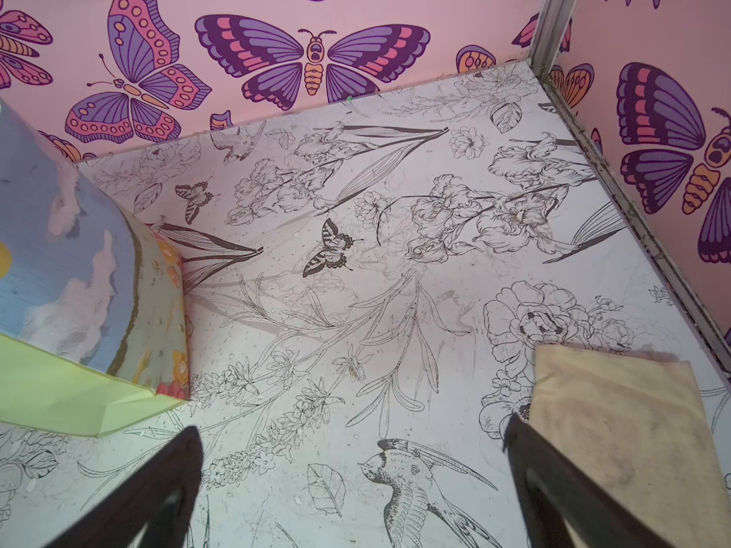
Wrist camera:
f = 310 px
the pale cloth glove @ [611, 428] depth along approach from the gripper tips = 4.9 inches
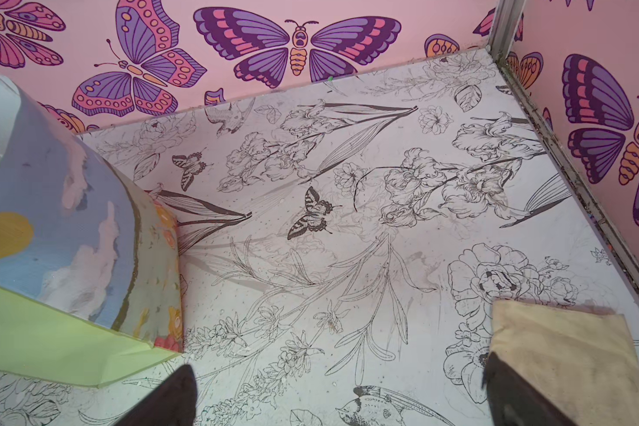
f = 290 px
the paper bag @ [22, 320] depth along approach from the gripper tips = 4.2 inches
